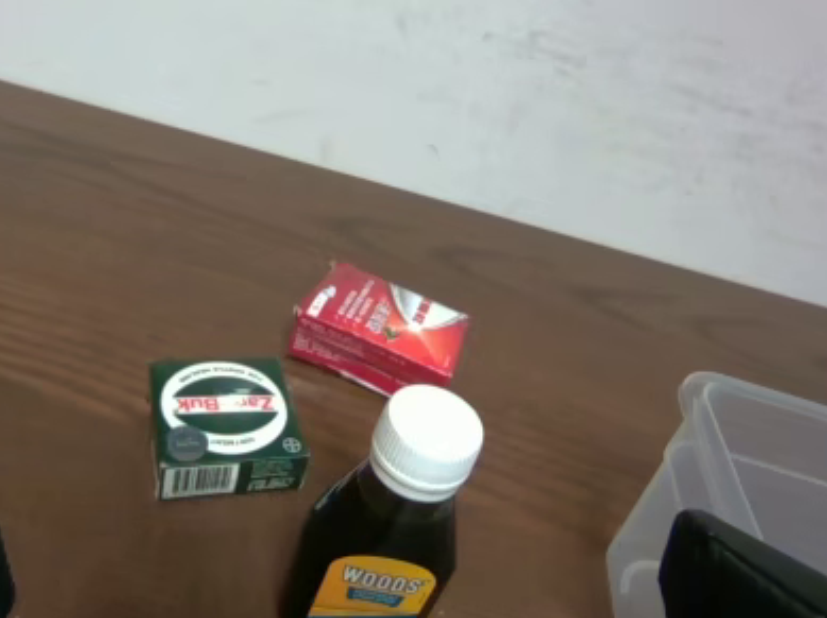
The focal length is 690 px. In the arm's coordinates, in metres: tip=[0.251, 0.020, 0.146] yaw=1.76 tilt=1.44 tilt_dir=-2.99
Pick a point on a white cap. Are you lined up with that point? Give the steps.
White cap: at (430, 432)
Going straight down, the gripper lands: below the image
Offset right in the image ≈ 0.044 m
Offset up in the image ≈ 0.082 m
Image right, in the arm's axes = (cos(yaw), sin(yaw)) = (cos(1.76), sin(1.76)) = (-0.188, 0.982)
Image up, in the arm's axes = (-sin(yaw), cos(yaw)) = (-0.982, -0.188)
Move = offset right × image right + offset up × image up = 0.044 × (-0.188, 0.982) + 0.082 × (-0.982, -0.188) = (-0.089, 0.028) m
New position = tip + move = (0.251, 0.020) + (-0.089, 0.028) = (0.162, 0.048) m
Length of the move = √((-0.089)² + 0.028²) = 0.093 m
Lined up (within 0.02 m)? 0.093 ≥ 0.02, so no
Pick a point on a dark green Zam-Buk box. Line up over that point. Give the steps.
Dark green Zam-Buk box: at (232, 451)
Going straight down, the gripper lands: below the image
Offset right in the image ≈ -0.004 m
Offset up in the image ≈ 0.145 m
Image right, in the arm's axes = (cos(yaw), sin(yaw)) = (cos(1.76), sin(1.76)) = (-0.188, 0.982)
Image up, in the arm's axes = (-sin(yaw), cos(yaw)) = (-0.982, -0.188)
Move = offset right × image right + offset up × image up = -0.004 × (-0.188, 0.982) + 0.145 × (-0.982, -0.188) = (-0.142, -0.031) m
New position = tip + move = (0.251, 0.020) + (-0.142, -0.031) = (0.109, -0.011) m
Length of the move = √((-0.142)² + (-0.031)²) = 0.145 m
Already lined up (within 0.02 m)? 0.145 ≥ 0.02, so no
